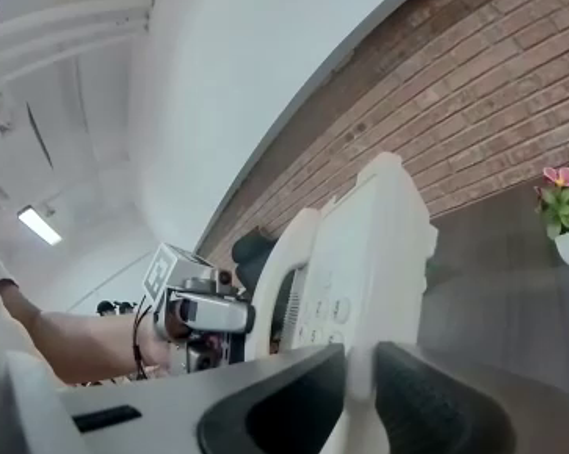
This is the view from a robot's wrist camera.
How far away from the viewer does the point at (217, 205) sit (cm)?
189.4 cm or so.

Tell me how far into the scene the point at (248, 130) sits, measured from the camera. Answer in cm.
The camera is 115.3 cm from the point at (248, 130).

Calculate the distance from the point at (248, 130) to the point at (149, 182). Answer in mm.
Around 2934 mm.

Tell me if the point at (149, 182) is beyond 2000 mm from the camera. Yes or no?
Yes.

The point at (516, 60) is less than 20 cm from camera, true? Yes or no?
No.

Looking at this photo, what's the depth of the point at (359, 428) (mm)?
Around 100 mm.

